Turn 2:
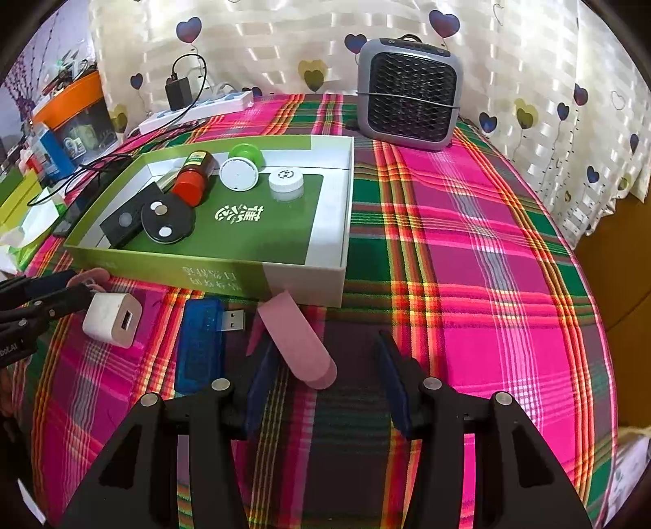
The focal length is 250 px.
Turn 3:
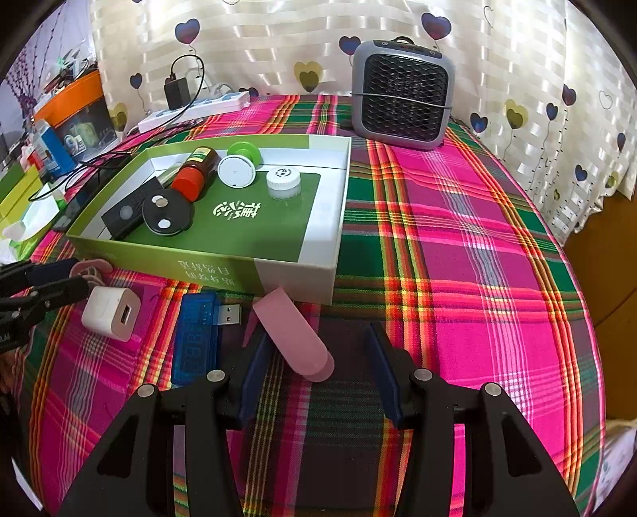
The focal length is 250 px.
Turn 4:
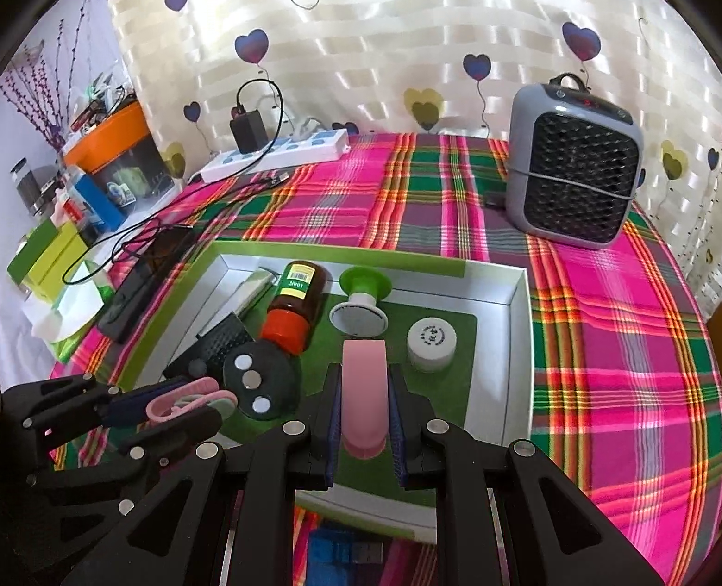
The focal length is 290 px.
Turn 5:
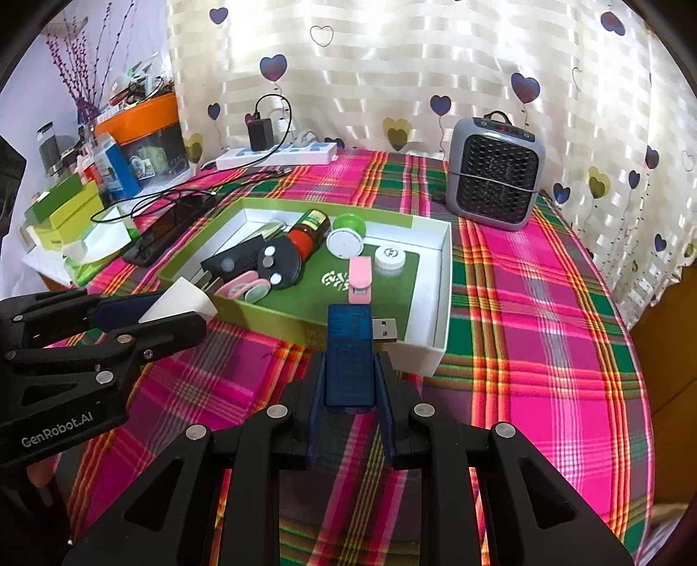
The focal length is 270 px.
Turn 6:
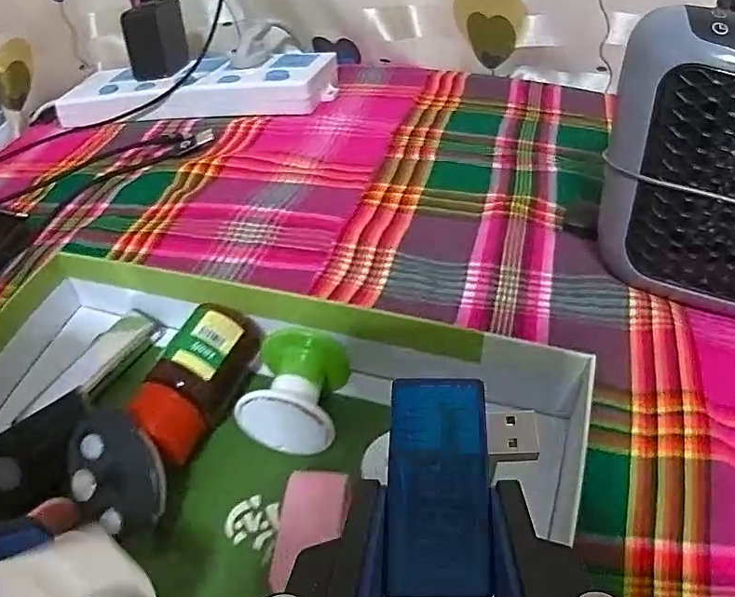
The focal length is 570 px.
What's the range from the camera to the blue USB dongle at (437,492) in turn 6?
Looks like 4.4 inches.
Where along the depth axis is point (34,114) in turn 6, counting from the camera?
I'd estimate 19.6 inches.
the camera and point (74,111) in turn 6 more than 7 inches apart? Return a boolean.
True
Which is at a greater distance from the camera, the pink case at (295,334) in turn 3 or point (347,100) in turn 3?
My answer is point (347,100) in turn 3.
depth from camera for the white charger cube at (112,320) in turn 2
4.3 inches from the camera.
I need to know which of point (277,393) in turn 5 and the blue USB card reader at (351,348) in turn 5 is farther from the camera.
Point (277,393) in turn 5 lies farther out.
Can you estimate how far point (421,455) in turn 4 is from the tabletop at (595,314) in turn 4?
7.0 inches
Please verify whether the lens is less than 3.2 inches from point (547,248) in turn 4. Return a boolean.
False
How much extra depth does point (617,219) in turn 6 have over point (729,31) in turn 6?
I'd say 2.5 inches.
